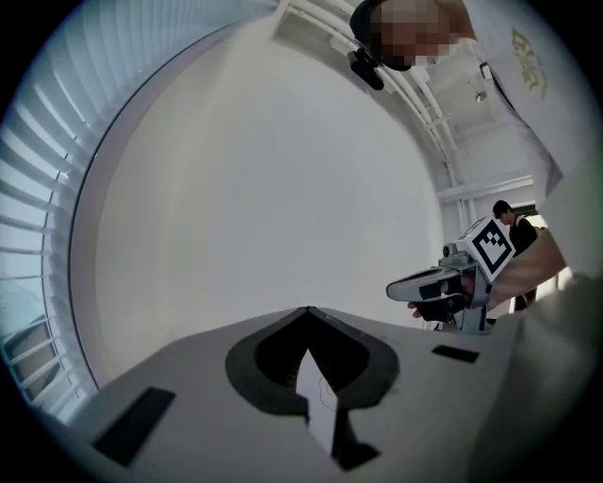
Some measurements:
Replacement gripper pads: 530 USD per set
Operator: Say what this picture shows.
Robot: A fisheye view of a pale room, with a gripper at the bottom and a person on the right holding a handheld device with a square black-and-white marker on it.
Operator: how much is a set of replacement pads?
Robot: A set costs 530 USD.
Operator: Please tell me the depth of the pale wall @ (264, 190) as seen from the camera. I need it in inches.
Robot: approximately 17.6 inches
Operator: What is the distance between the pale wall @ (264, 190) and the spot at (187, 318), measured point to point, in inches?
Robot: approximately 18.0 inches
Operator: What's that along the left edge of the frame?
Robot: It looks like a set of window blinds with light coming through.
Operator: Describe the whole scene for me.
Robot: It's a fisheye shot inside a room with a big plain pale wall, slatted blinds on the left and white pipes or beams up by the ceiling. Someone in a dark cap and a light top leans in from the right with a marker-tagged device in hand, and another person in dark clothes stands further back. A pale surface with dark parts and a pointed white piece fills the bottom.
